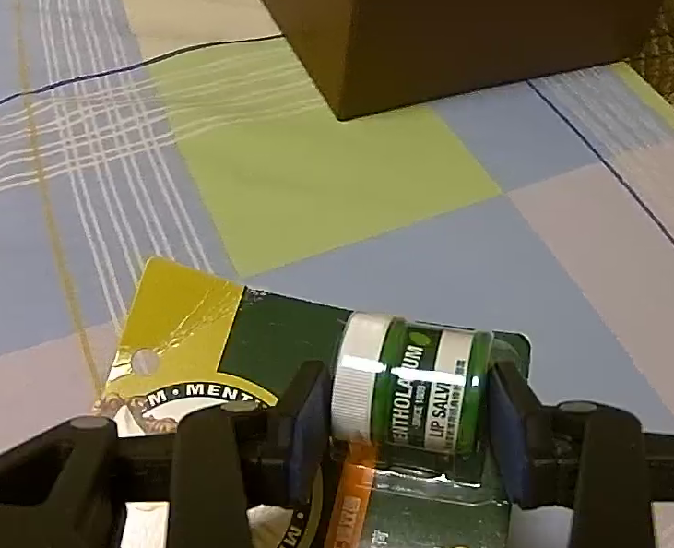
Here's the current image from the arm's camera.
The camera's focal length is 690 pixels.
Question: Could you check which is nearer to the camera, point <462, 196> or point <526, 541>?
Answer: That's point <526, 541>.

Question: From point <462, 196>, how far is point <421, 386>? Use cm. Round it.
Answer: I get 22 centimeters.

Question: What depth does the camera see point <44, 358> at? Use cm. Round it.
Answer: Maybe 27 centimeters.

